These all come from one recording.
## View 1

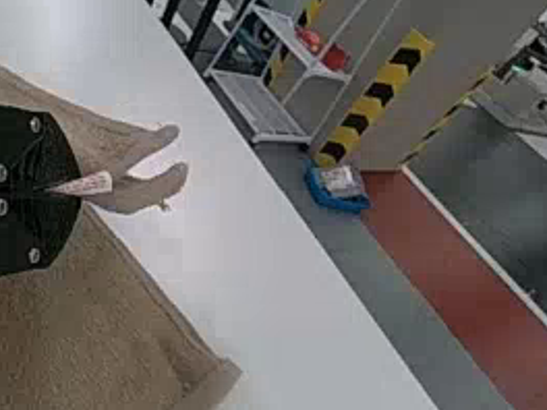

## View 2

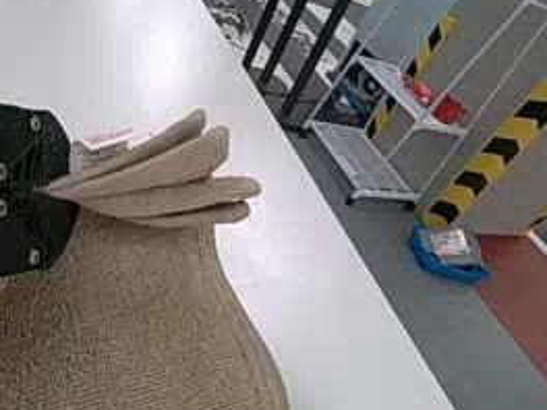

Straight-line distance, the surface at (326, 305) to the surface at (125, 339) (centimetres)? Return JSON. {"result_cm": 17}
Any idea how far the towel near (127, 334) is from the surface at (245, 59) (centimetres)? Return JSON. {"result_cm": 223}
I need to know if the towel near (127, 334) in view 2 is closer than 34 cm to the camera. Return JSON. {"result": true}
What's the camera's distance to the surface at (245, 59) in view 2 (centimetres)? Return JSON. {"result_cm": 231}
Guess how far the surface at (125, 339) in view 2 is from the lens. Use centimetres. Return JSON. {"result_cm": 24}
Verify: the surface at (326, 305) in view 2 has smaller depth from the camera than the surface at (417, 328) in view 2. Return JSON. {"result": true}
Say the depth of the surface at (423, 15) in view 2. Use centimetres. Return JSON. {"result_cm": 240}
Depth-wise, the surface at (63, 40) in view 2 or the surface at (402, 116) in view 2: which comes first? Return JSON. {"result": "surface at (63, 40) in view 2"}
